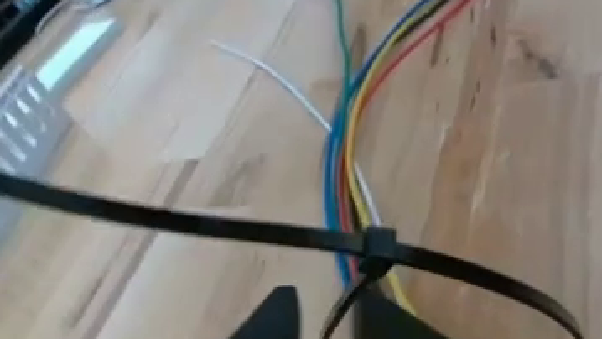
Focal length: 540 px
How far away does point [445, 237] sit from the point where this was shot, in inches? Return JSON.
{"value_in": 6.9}
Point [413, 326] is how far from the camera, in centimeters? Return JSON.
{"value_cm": 8.4}
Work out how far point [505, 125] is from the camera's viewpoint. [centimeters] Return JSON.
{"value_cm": 19.8}
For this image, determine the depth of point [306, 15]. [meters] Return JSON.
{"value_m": 0.328}
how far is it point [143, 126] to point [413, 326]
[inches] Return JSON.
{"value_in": 10.5}
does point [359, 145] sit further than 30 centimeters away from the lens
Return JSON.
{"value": false}
